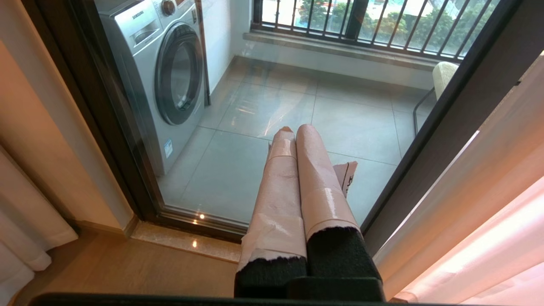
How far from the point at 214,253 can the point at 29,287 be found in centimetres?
72.1

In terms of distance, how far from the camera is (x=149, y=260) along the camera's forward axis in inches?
46.74

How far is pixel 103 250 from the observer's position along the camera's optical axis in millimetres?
1195

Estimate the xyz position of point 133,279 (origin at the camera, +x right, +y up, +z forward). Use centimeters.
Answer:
(-59.0, -51.9, 113.5)

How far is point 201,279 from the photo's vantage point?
45.45 inches

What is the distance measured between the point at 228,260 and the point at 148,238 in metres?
0.379

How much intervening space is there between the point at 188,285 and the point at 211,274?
9.9 centimetres

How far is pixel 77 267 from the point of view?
3.750ft

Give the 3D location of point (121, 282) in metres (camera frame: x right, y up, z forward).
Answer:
(-0.633, -0.528, 1.122)

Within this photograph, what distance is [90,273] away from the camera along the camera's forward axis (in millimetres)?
1133

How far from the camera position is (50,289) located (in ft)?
3.537

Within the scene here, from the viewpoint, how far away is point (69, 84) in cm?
73.0

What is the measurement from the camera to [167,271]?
116.3cm

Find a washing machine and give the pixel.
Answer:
[165, 72]
